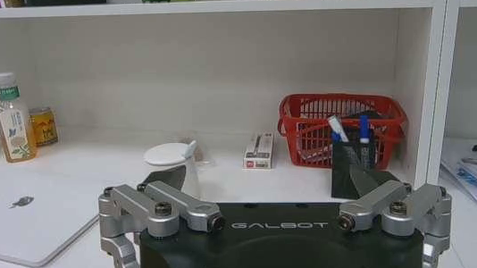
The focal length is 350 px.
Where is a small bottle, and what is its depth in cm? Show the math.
Position in the image: (18, 136)
Edge pixels: (5, 73), (22, 160)
Apparent size = √((22 − 5)² + (160 − 73)²) = 89 px
Actual size ≈ 20.4 cm
Depth = focal length × actual size ÷ apparent size = 350 × 20.4 ÷ 89 = 80.2 cm
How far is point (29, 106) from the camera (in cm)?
95.8
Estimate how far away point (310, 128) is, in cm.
69.4
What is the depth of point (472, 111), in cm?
80.0
